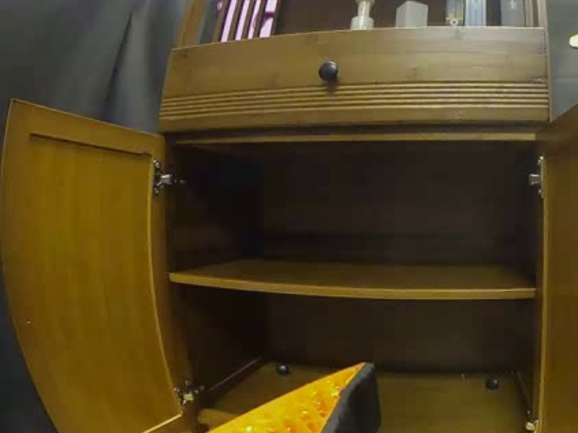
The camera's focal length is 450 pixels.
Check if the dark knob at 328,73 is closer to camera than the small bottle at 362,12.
yes
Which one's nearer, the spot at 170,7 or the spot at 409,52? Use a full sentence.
Between the spot at 170,7 and the spot at 409,52, the lens is nearest to the spot at 409,52.
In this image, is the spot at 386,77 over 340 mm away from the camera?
yes
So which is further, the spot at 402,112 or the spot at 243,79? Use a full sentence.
In terms of distance to the camera, between the spot at 402,112 and the spot at 243,79 the larger belongs to the spot at 243,79.
